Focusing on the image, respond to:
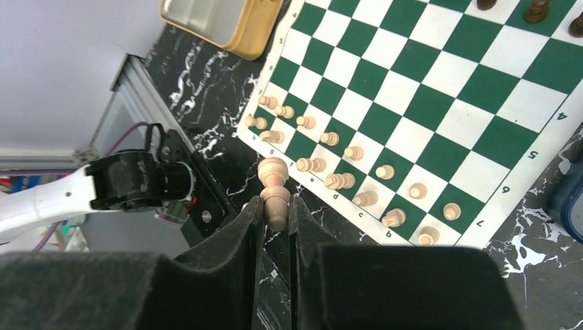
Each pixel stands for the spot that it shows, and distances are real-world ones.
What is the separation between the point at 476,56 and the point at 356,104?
124 millimetres

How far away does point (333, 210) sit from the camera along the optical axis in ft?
1.192

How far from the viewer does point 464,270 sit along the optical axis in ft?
0.107

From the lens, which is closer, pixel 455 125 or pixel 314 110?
pixel 455 125

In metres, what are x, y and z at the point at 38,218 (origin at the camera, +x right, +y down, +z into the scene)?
(-0.339, 0.068, 0.394)

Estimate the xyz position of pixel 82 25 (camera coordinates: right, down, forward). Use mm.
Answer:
(-362, -245, 508)

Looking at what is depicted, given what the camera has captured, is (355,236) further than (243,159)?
No

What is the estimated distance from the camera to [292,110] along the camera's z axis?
38.9 centimetres

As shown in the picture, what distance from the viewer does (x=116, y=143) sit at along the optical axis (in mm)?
644

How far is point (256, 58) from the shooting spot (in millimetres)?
423

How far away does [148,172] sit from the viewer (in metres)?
0.400

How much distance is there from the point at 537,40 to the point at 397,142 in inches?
5.69

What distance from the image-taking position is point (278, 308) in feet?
1.354

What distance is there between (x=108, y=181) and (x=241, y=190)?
17.5cm

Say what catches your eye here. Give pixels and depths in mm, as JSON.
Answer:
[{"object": "tan metal tin", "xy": [220, 21], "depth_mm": 462}]

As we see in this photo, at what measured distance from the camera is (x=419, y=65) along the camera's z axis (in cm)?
30.6

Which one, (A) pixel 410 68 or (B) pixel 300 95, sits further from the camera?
(B) pixel 300 95

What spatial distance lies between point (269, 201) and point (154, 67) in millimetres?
532
